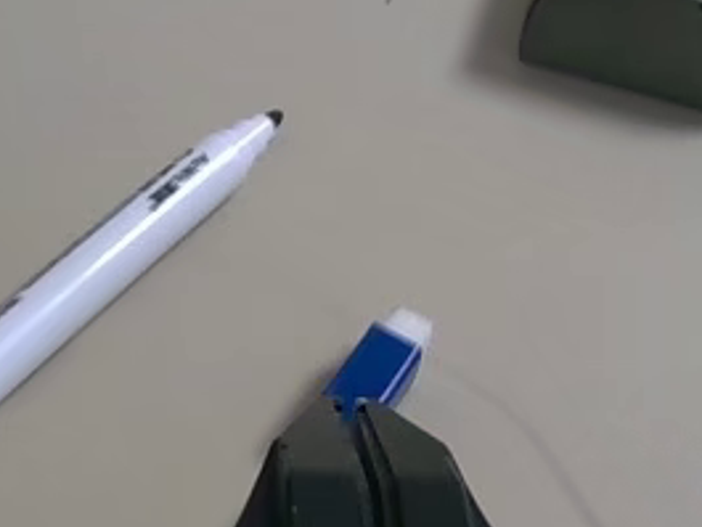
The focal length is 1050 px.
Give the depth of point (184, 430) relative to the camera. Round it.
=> Around 21 cm.
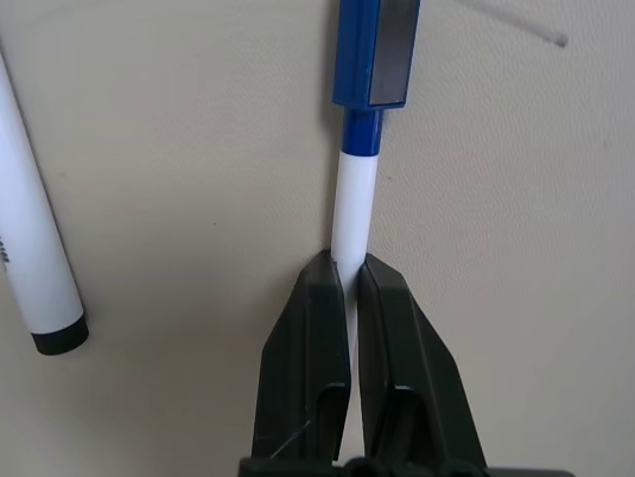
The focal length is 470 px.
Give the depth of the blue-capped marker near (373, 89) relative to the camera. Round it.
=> Around 10 cm.
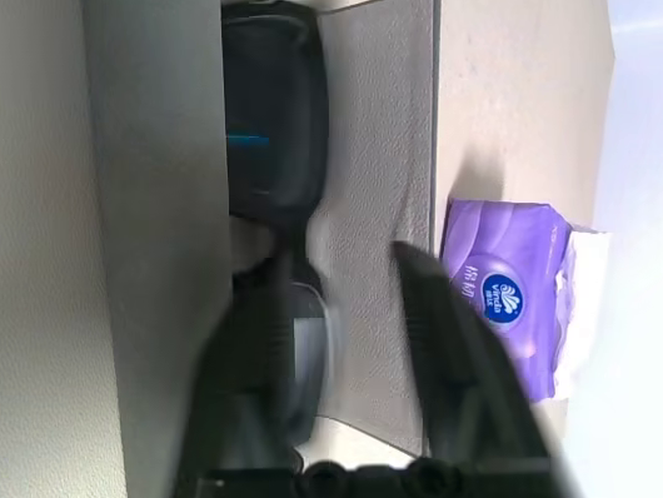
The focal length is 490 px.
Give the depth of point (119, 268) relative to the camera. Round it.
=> Around 12 cm.
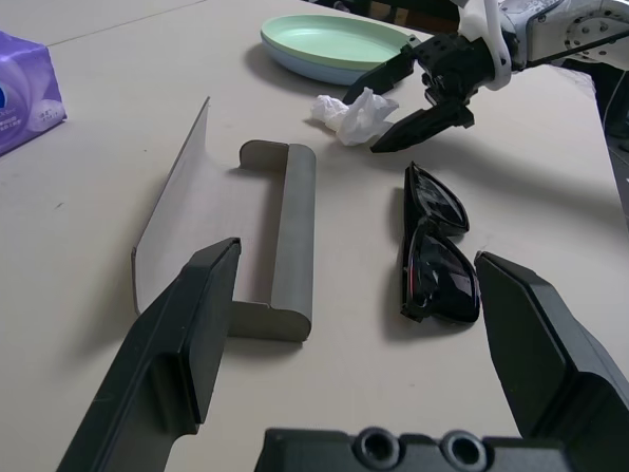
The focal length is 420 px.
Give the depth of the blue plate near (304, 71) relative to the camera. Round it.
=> Around 45 cm.
